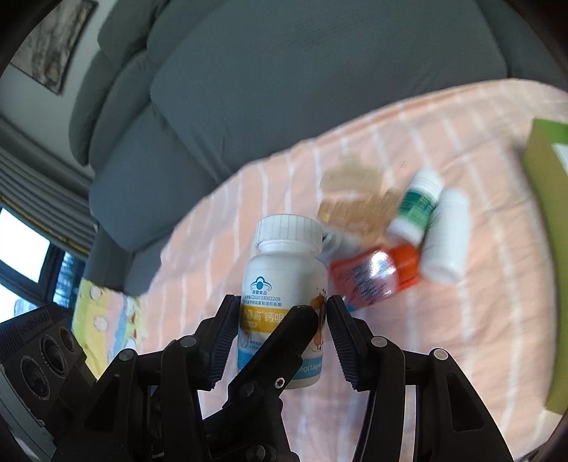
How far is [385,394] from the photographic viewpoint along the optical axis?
47 mm

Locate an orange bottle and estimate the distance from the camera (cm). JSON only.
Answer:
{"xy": [373, 277], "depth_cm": 17.1}

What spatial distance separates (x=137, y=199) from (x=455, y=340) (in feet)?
2.46

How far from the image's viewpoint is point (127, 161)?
48.1 centimetres

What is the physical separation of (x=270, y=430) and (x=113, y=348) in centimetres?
93.6

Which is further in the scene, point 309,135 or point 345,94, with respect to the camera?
point 309,135

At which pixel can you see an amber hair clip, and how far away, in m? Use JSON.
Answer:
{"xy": [358, 213], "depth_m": 0.215}

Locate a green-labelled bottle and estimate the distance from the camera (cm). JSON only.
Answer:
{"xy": [415, 206], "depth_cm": 17.4}

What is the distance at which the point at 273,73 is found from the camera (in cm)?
25.1

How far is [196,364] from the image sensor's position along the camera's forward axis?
0.06 metres

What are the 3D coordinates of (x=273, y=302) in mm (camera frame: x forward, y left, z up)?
(95, 4, -26)

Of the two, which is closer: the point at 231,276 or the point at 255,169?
the point at 231,276

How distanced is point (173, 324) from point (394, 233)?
1.275ft

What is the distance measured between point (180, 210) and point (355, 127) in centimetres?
46.4

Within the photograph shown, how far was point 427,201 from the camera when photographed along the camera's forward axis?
17.0cm

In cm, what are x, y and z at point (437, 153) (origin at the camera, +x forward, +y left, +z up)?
(20.1, -18.9, 10.9)

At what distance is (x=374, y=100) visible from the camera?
0.25 m

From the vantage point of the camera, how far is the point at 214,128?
0.35 metres

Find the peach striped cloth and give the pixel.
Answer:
[479, 320]

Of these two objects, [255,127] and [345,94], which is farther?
[255,127]

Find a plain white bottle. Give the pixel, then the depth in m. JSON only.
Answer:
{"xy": [447, 238], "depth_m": 0.138}

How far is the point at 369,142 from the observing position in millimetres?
275
